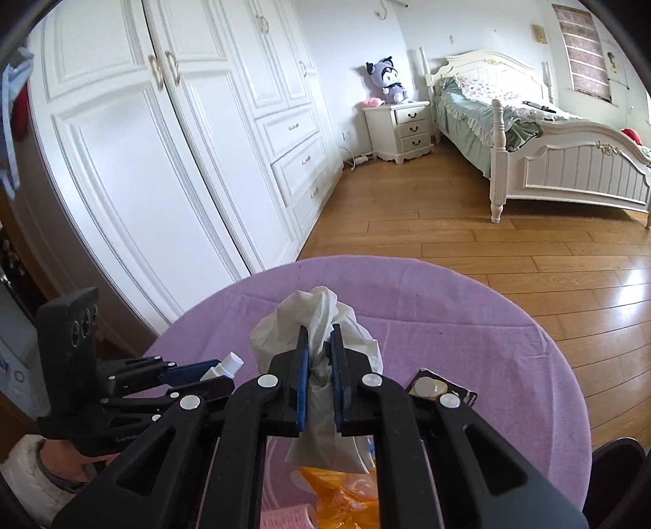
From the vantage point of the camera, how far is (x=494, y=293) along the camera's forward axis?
23.3 cm

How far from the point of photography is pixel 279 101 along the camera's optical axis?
3.773 feet

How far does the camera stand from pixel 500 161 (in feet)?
3.086

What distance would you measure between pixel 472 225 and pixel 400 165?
1220 mm

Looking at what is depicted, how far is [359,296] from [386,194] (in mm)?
1650

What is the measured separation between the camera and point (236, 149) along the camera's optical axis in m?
0.852

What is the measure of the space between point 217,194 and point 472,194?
161.2cm

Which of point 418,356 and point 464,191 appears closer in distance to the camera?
point 418,356

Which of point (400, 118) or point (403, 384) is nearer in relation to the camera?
point (403, 384)

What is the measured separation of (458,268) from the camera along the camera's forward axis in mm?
1007

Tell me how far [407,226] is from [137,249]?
4.314 feet

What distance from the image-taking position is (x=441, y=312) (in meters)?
0.243

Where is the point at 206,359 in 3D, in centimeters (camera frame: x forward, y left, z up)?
(28.2, 14.3, -11.1)

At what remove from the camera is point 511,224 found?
1119 millimetres

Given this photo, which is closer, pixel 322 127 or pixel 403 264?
pixel 403 264

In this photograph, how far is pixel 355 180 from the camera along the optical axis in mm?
2131

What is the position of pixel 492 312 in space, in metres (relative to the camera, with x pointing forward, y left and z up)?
(0.217, -0.184, -0.043)

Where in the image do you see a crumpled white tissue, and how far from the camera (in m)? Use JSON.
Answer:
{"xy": [322, 321], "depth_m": 0.119}
